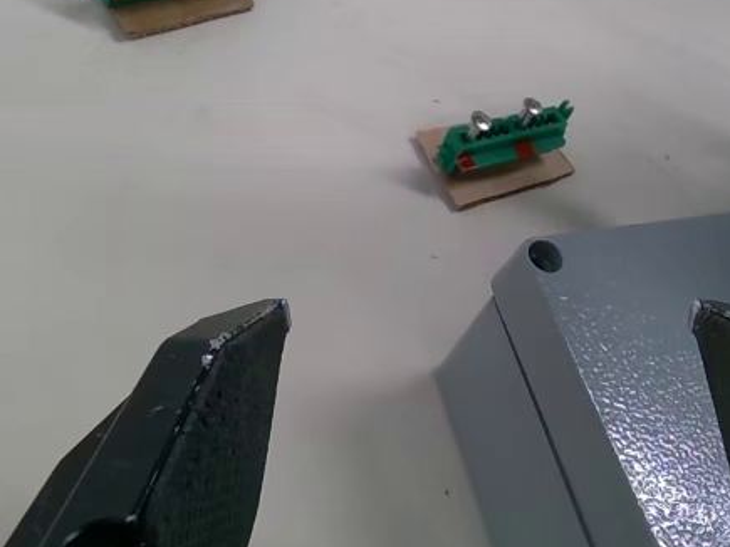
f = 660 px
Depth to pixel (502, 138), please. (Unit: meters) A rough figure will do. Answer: Pixel (502, 138) sits about 0.20 m away.
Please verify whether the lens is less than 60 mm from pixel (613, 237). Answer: Nope.
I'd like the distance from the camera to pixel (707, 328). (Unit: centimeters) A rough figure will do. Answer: Roughly 10 cm from the viewpoint.
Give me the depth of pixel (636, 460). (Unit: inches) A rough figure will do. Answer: It's roughly 4 in from the lens.
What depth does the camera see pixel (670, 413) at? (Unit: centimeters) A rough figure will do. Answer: 12 cm, roughly.
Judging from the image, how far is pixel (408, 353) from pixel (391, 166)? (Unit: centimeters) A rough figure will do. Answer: Somewhere around 6 cm.
